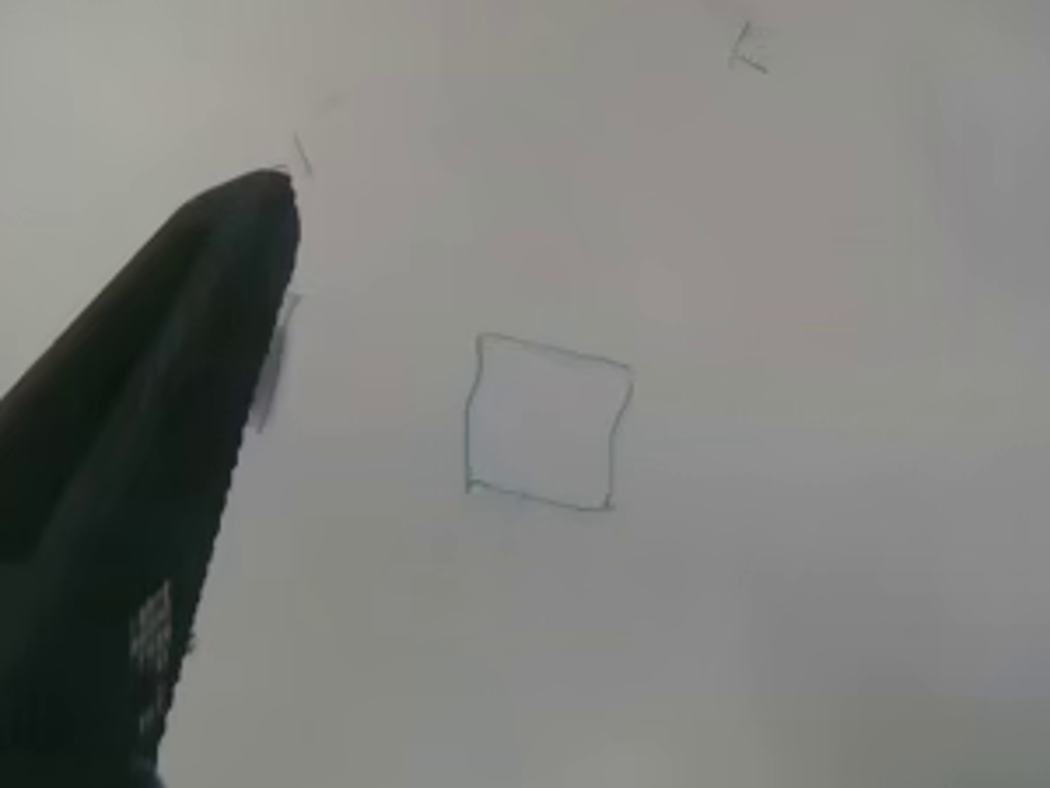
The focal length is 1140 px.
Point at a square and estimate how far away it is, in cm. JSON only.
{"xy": [551, 394], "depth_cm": 36.1}
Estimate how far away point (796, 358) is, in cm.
36.7
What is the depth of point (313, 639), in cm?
35.0
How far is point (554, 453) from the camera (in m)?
0.360
